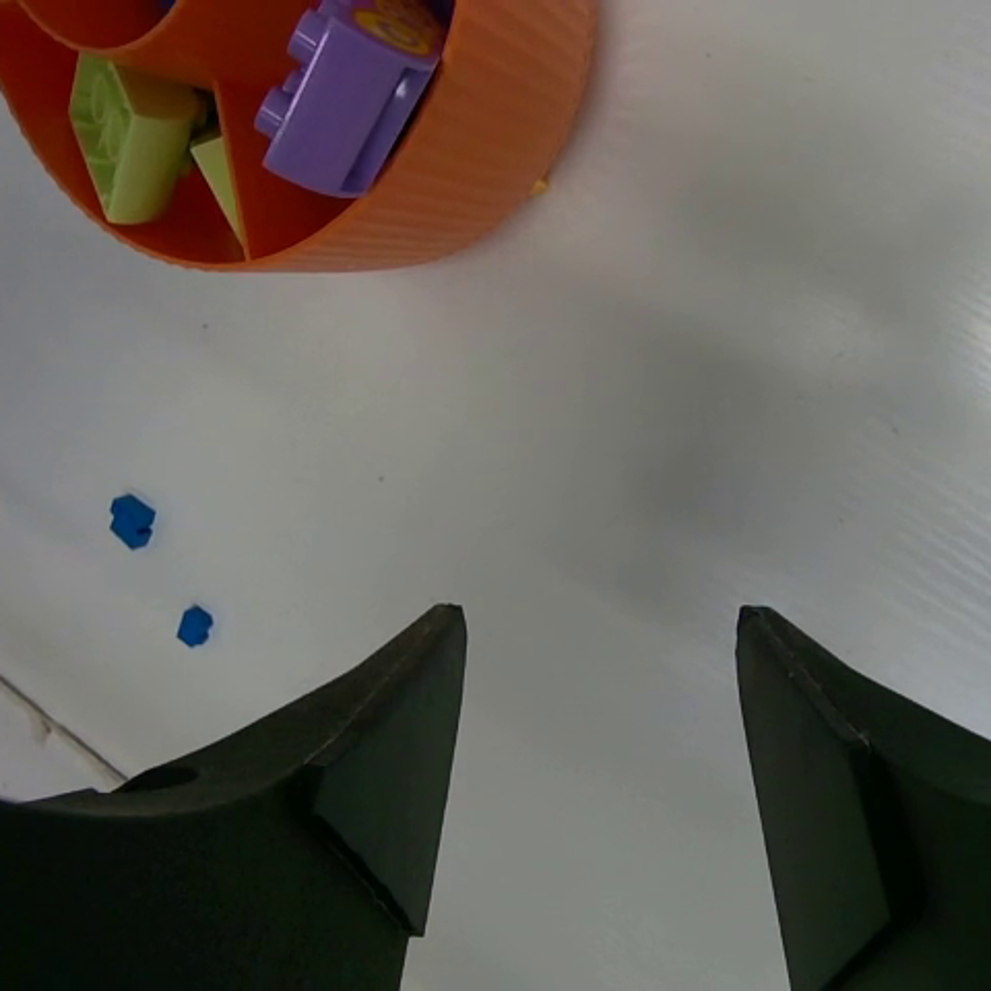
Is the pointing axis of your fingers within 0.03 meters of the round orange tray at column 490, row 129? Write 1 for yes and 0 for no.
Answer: 0
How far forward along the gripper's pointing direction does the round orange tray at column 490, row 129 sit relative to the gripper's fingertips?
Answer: 11.5 centimeters forward.
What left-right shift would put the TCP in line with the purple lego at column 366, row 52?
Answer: It comes to 4.2 centimeters left.
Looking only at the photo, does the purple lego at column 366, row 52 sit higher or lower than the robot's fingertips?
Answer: The purple lego at column 366, row 52 is higher in the photo.
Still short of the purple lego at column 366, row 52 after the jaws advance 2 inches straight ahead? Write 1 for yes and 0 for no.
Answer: 1
